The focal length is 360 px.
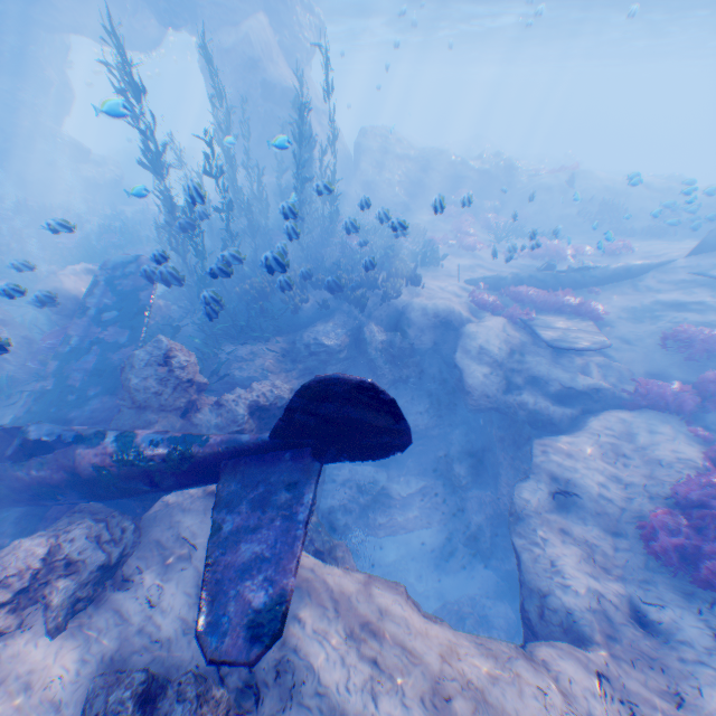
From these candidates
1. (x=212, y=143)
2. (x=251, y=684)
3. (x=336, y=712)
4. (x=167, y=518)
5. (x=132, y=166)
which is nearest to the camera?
(x=336, y=712)

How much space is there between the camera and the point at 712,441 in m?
8.39

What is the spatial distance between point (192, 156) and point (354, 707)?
46.4m

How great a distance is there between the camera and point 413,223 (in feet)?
73.9

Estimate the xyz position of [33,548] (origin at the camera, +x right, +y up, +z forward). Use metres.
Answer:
(-4.56, -2.68, 5.02)

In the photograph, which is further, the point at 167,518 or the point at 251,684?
the point at 167,518

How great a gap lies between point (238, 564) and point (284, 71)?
23.9 metres

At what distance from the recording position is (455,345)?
41.1 feet

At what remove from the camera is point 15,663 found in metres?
4.37

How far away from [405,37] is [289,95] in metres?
26.3

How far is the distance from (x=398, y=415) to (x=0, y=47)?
3035 cm

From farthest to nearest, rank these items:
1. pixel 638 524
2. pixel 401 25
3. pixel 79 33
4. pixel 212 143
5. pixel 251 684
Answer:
pixel 401 25 > pixel 79 33 > pixel 212 143 > pixel 638 524 > pixel 251 684

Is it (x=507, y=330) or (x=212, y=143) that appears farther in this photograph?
(x=507, y=330)

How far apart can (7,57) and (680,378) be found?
3514 centimetres

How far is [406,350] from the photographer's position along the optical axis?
13.3m

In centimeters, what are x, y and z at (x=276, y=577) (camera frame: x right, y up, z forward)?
(-90, -244, 397)

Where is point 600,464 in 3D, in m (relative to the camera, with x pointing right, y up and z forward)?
(5.91, -2.61, 8.74)

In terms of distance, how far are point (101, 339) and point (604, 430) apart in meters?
13.7

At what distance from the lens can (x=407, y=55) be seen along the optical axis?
1857 inches

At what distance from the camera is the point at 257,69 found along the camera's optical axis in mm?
18922

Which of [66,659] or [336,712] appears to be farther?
[66,659]

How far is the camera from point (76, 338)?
9.47 meters

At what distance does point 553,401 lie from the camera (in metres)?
11.1
